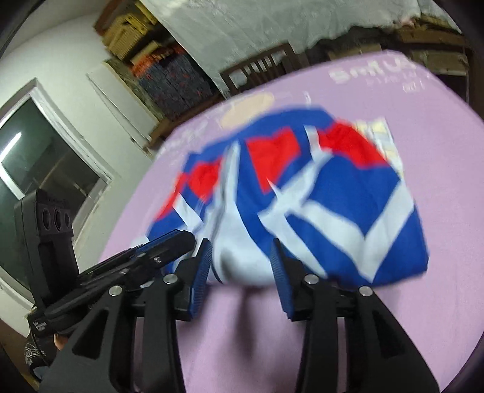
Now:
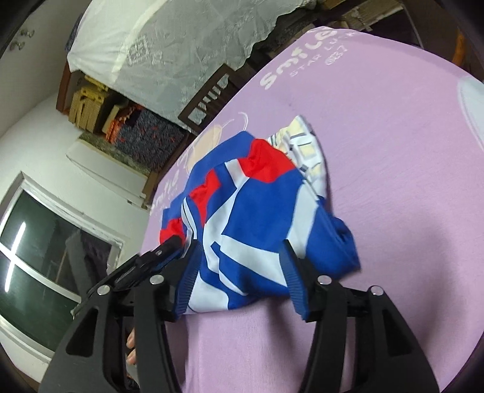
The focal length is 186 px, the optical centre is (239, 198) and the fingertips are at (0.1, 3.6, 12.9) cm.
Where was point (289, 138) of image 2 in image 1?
[372, 134]
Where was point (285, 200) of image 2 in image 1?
[379, 188]
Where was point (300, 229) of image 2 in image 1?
[390, 223]
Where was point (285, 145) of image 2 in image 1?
[369, 138]
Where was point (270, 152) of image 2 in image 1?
[361, 138]
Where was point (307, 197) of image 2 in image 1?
[405, 194]
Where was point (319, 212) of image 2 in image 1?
[414, 213]
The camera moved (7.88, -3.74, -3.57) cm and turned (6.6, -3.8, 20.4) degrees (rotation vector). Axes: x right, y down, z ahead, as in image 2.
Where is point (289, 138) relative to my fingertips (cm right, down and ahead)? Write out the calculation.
Same point in image 1: (372, 134)
Lens distortion: too large to triangulate
Depth ≈ 20.4 cm
Right of the camera ≈ 5.8 cm
Down from the camera ≈ -6.9 cm
Offset = (right, down, depth) − fingertips = (5.8, -6.9, 20.4) − (0.1, 3.6, 12.9) = (5.7, -10.5, 7.5) cm
Between the fingers? no
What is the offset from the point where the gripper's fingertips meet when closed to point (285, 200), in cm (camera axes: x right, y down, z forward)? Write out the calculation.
Same point in image 1: (379, 188)
Lens distortion: too large to triangulate
Depth ≈ 15.4 cm
Right of the camera = (x − centre x) × depth / focal length = (285 − 239) × 15.4 / 186 = 3.8 cm
Down from the camera = (y − centre y) × depth / focal length = (200 − 198) × 15.4 / 186 = 0.2 cm
Offset = (right, down, depth) − fingertips = (3.8, 0.2, 15.4) − (0.1, 3.6, 12.9) = (3.7, -3.4, 2.5) cm
Between the fingers? no
